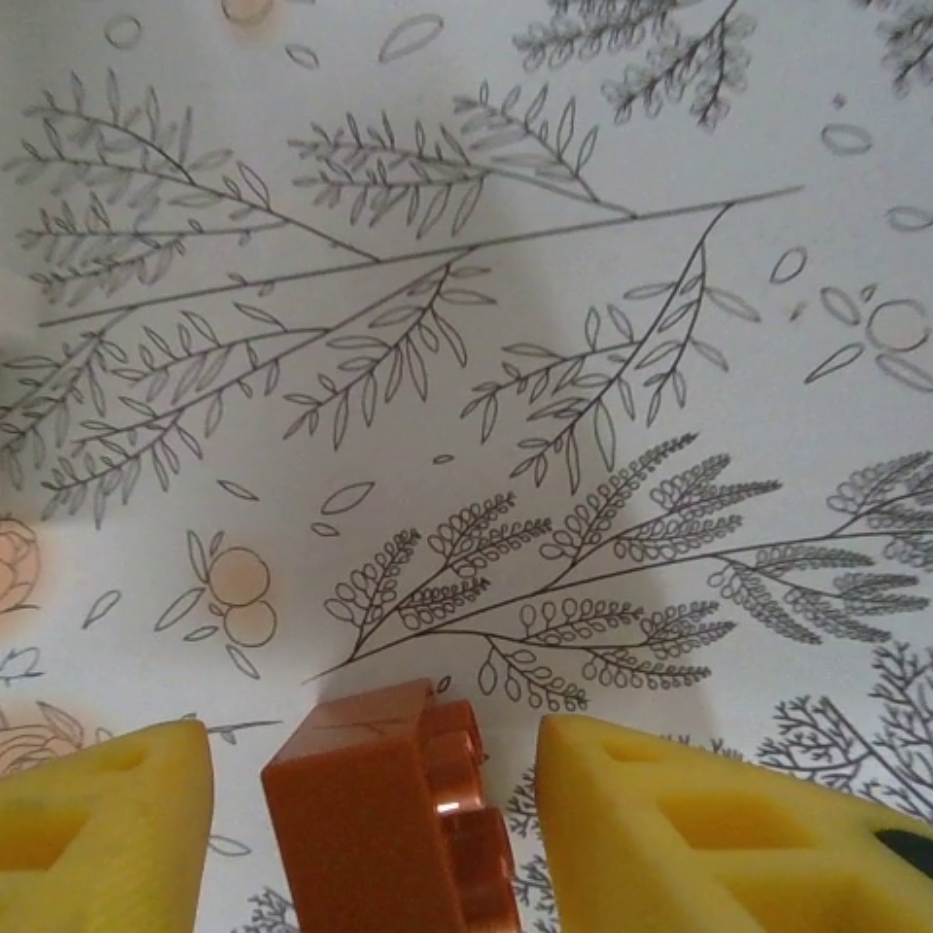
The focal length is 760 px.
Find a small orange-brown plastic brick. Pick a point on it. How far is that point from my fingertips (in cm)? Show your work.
Where the fingertips would meet: pixel (374, 755), depth ≈ 9.3 cm
Small orange-brown plastic brick: pixel (378, 805), depth ≈ 8.8 cm
Forward = object depth - fingertip depth = 8.8 - 9.3 = -0.5 cm
Right of the fingertips ≈ 0.0 cm
Down from the fingertips ≈ 0.4 cm
Straight-line distance = √(forward² + right² + down²) = √((-0.5)² + 0.0² + 0.4²) = 0.6 cm
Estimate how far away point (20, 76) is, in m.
0.14
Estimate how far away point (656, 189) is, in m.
0.12
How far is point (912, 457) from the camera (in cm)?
11.0
